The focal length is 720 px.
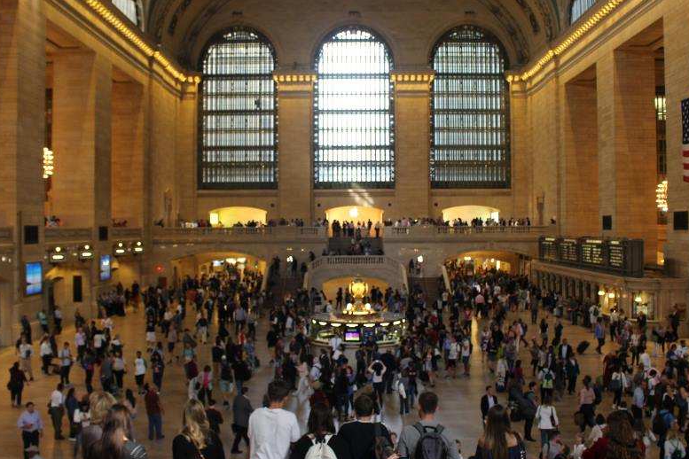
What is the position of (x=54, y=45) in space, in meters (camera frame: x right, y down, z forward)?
(-11.07, -7.03, 27.72)

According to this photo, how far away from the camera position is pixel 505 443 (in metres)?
4.33

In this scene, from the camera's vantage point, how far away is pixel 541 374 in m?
13.6

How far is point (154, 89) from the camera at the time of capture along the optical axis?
3674 centimetres

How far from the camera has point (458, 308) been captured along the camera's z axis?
82.3 feet

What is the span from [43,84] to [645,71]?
22020 mm

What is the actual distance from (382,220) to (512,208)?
7.95 m

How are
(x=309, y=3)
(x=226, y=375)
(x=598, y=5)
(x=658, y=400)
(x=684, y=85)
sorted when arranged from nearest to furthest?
(x=658, y=400) < (x=226, y=375) < (x=684, y=85) < (x=598, y=5) < (x=309, y=3)

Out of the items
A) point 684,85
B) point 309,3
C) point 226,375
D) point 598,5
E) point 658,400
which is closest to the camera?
point 658,400

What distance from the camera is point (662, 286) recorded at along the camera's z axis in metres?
21.9

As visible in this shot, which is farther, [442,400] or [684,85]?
[684,85]

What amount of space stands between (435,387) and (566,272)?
1526cm

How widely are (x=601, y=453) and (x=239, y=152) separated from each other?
135ft

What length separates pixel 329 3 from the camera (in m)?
42.9

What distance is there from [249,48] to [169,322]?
2597 cm

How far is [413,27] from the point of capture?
42.9m

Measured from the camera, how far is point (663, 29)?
24157 millimetres

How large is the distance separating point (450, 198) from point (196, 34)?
59.2ft

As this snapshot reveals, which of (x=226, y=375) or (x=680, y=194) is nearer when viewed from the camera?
(x=226, y=375)

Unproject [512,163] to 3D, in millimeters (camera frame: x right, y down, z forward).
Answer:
(10178, -4014, 43497)

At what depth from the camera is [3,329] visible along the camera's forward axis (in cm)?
2124

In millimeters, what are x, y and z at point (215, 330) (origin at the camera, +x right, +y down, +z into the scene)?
(-4177, 3300, 23567)

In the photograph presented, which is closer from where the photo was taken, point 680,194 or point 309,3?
point 680,194
